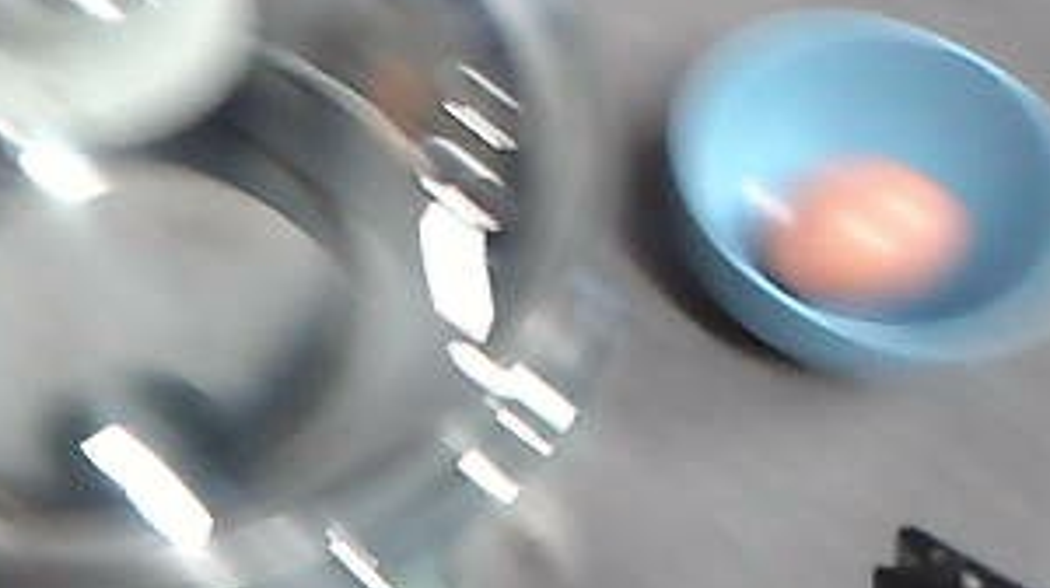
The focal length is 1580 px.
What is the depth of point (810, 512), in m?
0.464
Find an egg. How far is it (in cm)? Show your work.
Location: (862, 225)
Edge pixels: (764, 232), (971, 232)
Size in the image = 971 - 764 = 207 px
Actual size ≈ 6.2 cm
Distance = focal length × actual size / size in the image = 1580 × 6.2 / 207 = 47.3 cm
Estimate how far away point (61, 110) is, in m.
0.320
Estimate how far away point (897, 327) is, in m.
0.470
